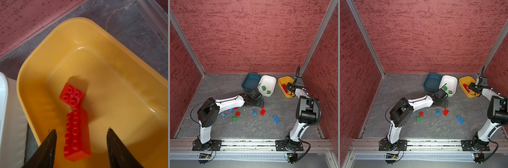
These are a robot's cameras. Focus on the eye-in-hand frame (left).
Q1. The long red brick at column 77, row 134 — depth?
A1. 0.122 m

Q2. What would you say the width of the long red brick at column 77, row 134 is?
A2. 0.034 m

